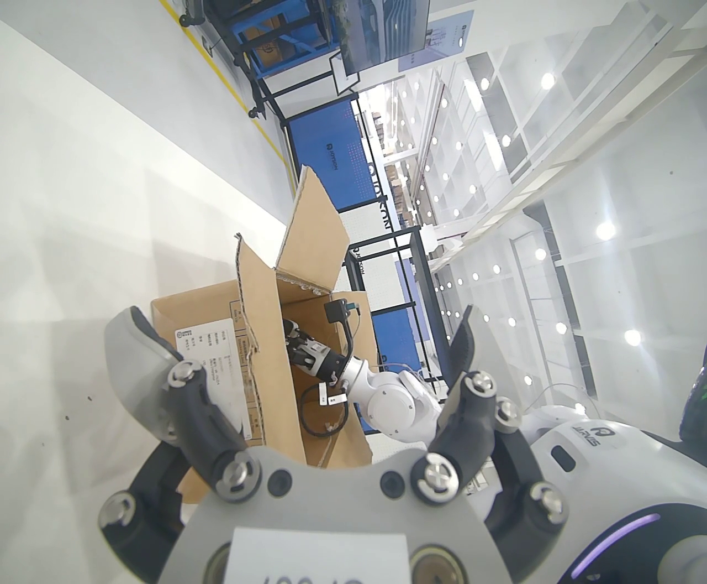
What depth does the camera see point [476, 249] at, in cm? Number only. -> 598.8
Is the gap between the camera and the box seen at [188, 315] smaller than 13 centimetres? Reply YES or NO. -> NO
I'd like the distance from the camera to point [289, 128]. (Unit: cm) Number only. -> 367.5
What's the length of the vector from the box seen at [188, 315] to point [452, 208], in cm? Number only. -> 635.9
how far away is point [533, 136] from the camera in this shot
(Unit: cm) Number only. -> 389.4
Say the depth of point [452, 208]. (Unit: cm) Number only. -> 571.4
